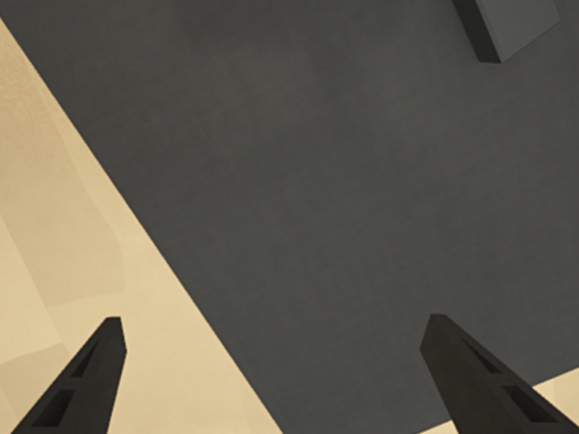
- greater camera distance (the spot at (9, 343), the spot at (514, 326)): The spot at (514, 326)
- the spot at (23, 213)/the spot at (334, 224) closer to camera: The spot at (23, 213)
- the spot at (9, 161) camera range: 5.1 inches
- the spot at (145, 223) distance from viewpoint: 6.1 inches
